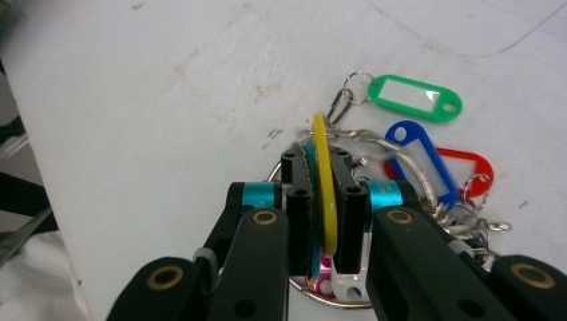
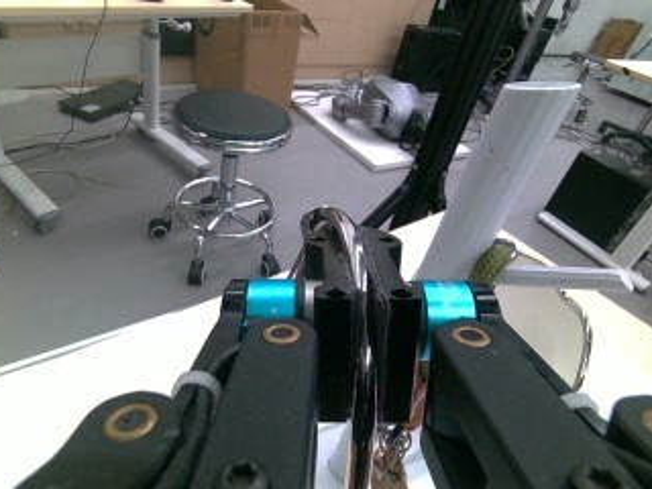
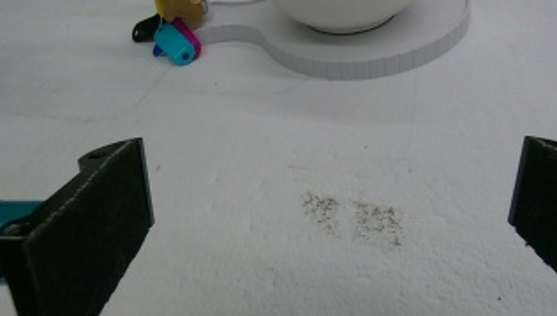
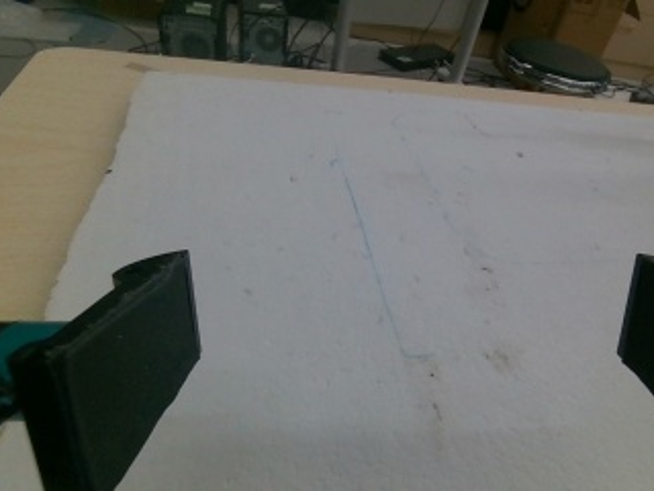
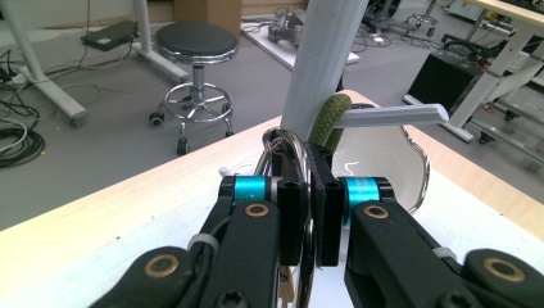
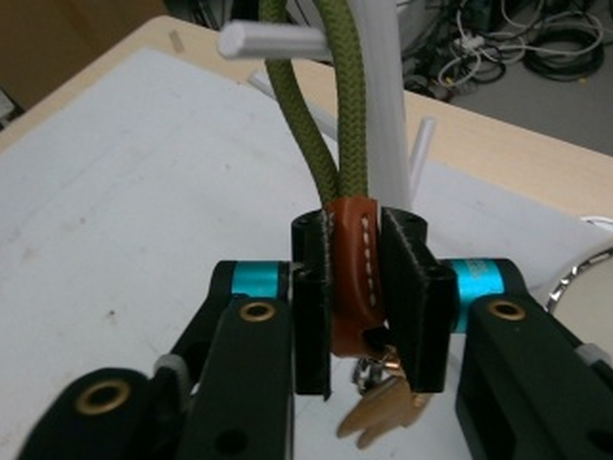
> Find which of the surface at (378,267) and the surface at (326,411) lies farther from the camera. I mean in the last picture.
The surface at (326,411).
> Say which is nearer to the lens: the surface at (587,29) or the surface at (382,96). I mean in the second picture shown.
The surface at (382,96).
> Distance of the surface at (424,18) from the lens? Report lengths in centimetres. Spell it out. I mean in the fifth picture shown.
Three hundred forty-three centimetres.
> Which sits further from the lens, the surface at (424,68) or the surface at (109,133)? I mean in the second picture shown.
The surface at (424,68).
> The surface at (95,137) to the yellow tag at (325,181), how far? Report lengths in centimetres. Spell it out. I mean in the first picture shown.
Twenty-one centimetres.
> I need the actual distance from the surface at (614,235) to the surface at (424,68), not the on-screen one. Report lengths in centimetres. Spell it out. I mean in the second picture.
One hundred seventy centimetres.
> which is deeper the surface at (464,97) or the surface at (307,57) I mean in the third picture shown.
The surface at (307,57).
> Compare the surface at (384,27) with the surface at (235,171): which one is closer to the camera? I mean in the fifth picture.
The surface at (235,171).
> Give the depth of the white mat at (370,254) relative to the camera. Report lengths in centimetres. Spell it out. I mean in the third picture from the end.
Twenty-three centimetres.
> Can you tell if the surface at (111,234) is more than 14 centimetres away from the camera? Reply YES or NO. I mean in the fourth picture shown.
YES.
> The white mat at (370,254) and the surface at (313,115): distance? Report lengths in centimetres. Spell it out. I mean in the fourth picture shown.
Fifteen centimetres.
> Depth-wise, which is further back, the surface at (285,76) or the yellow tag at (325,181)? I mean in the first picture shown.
The surface at (285,76).
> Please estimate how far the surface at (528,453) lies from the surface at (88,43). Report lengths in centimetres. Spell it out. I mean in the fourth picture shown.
Two hundred twenty-four centimetres.
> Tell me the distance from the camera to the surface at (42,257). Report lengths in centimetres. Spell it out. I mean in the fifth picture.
Twenty-five centimetres.
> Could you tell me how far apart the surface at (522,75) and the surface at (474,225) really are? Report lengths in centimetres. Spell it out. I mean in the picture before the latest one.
Two hundred six centimetres.
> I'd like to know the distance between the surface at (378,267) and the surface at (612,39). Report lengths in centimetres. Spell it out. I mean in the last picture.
One hundred fifty-seven centimetres.
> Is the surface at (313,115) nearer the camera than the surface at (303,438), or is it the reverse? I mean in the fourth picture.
The surface at (303,438).
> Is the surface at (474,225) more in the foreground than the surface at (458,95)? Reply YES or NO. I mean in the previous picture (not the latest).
YES.
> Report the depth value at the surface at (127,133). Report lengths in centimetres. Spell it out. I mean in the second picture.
One hundred eighty-five centimetres.
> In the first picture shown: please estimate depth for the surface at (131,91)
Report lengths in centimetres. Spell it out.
Twenty-three centimetres.
